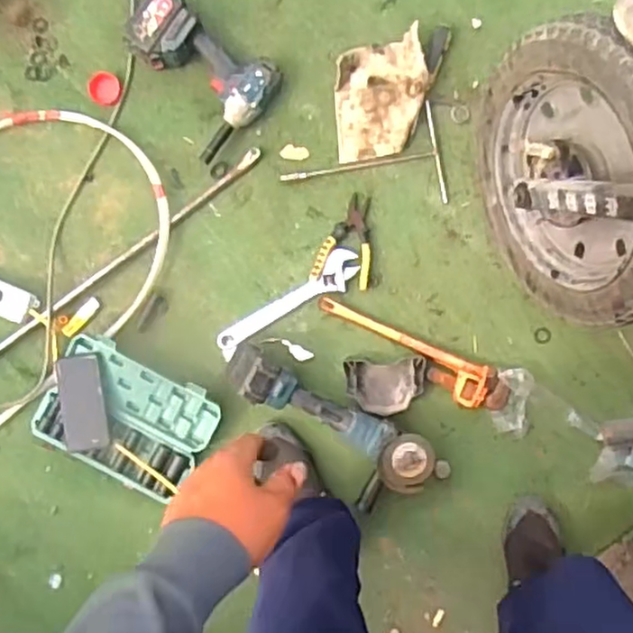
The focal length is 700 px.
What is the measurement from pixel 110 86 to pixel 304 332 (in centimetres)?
58.1

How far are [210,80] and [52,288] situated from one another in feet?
1.570

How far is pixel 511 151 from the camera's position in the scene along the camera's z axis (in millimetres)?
1177

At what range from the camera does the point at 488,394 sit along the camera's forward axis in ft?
4.176

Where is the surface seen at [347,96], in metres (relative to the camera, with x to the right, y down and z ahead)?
(0.056, -0.395, 1.271)

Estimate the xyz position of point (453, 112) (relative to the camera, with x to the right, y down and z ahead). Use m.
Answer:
(0.249, -0.373, 1.293)

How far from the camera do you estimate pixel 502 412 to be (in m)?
1.275

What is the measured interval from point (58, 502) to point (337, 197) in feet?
2.470

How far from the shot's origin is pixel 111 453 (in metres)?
1.264

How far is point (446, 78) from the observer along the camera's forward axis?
1.297 m

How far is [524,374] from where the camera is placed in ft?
4.114

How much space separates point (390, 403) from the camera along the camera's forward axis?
1.269m

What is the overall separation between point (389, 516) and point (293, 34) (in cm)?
90.3

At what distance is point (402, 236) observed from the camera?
1.287 metres

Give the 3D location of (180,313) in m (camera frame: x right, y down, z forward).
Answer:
(-0.250, -0.006, 1.288)

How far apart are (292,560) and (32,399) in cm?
70.9

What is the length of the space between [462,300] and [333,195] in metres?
0.304

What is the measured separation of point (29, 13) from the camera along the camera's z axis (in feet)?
4.374
